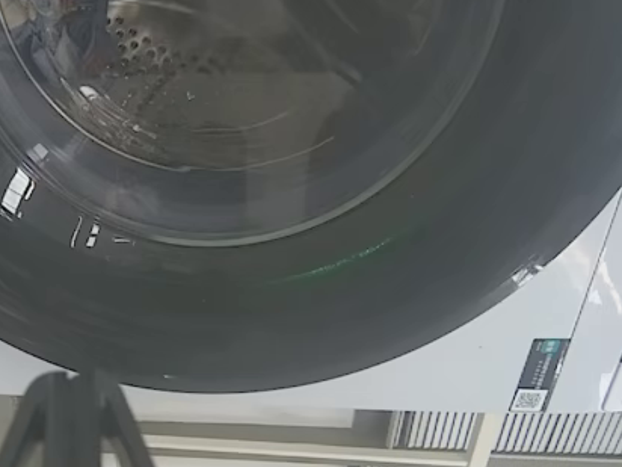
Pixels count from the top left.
Q1. What's the depth of point (461, 236) in this frame?
A1. 43.7 centimeters

Q2. What's the depth of point (326, 98) in this frame?
A2. 43.5 centimeters

Q3. What's the depth of point (379, 9) in this frame?
A3. 41.7 centimeters

Q4. What's the depth of point (41, 242) in this frame?
A4. 41.4 centimeters

